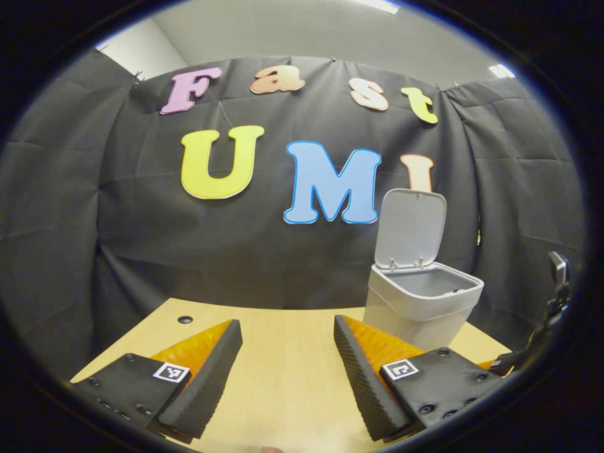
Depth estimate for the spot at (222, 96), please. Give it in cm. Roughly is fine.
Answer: Somewhere near 68 cm.
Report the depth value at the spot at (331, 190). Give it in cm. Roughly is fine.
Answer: I'd estimate 75 cm.
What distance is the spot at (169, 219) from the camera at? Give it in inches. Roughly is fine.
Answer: It's roughly 27 in from the lens.
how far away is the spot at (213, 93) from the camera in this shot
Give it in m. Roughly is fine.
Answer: Around 0.68 m.
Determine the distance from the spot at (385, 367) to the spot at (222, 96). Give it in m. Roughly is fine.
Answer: Estimated: 1.03 m.
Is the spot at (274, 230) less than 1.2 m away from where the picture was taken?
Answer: yes
